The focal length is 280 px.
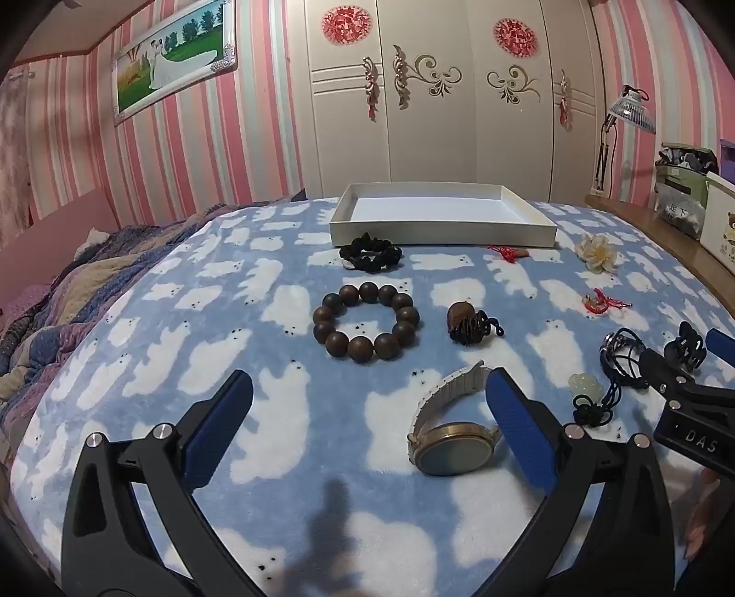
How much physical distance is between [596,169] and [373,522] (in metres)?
1.70

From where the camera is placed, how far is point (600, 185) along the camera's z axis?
2.958 feet

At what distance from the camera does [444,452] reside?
0.12 m

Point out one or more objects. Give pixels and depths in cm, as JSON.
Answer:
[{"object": "blanket", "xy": [276, 413], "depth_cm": 17.1}]

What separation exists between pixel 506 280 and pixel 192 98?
2278 mm

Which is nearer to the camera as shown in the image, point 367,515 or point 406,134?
point 367,515

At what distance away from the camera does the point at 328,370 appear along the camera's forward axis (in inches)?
8.04

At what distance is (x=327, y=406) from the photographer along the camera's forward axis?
0.581 ft

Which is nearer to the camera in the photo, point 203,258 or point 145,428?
point 145,428

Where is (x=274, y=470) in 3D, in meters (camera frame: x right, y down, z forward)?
(-0.054, 0.104, 0.136)

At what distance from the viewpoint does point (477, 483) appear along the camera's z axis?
0.12m

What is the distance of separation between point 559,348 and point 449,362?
0.333 ft

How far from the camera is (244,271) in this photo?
34.2cm

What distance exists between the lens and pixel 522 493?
11.0 centimetres

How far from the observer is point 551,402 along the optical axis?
157 millimetres

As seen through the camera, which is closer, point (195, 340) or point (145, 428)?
point (145, 428)

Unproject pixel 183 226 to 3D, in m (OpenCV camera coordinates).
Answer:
(-1.026, -0.376, 1.317)

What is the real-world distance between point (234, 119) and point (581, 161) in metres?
2.12
